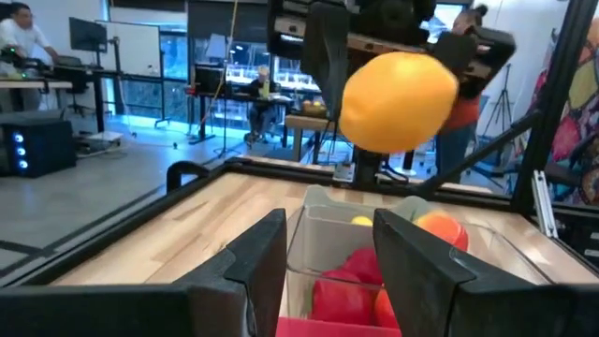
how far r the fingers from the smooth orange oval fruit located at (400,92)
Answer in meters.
0.085
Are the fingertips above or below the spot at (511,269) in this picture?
above
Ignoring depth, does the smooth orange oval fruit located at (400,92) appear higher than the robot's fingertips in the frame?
yes
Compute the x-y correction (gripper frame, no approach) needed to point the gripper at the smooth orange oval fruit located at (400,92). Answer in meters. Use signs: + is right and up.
[0.040, 0.041]
